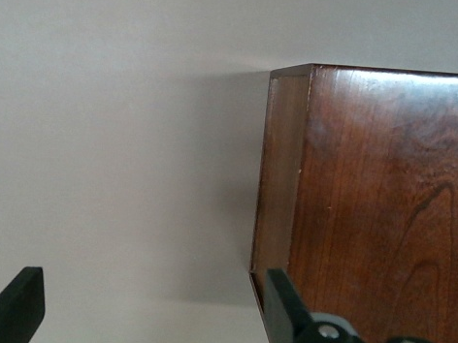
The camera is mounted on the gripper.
> Which way, and how far, should the hand shift sideways to be centered on the block at (372,205) (centimetres)? Just the number. Use signs: + is right.
+21.9
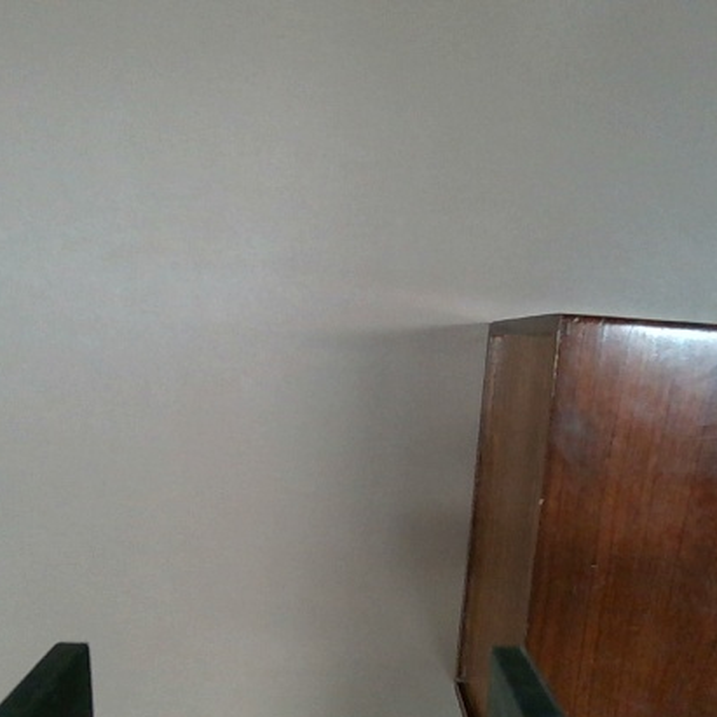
> Which way, and how far, should the hand shift sideways to be centered on the block at (677,532) (centimetres)? Just the number. Positive means right.
+22.0
